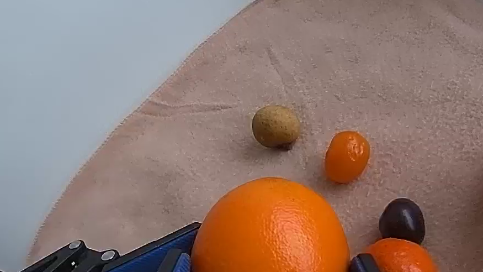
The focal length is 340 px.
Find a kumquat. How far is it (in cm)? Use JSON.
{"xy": [348, 156], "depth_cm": 17.5}
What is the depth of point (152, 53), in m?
0.282
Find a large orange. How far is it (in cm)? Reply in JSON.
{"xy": [270, 260], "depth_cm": 10.6}
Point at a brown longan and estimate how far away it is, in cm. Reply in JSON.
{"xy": [276, 125], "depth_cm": 20.5}
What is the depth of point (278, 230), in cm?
11.1
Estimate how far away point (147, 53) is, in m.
0.279
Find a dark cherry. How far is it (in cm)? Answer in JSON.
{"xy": [401, 219], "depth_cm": 14.7}
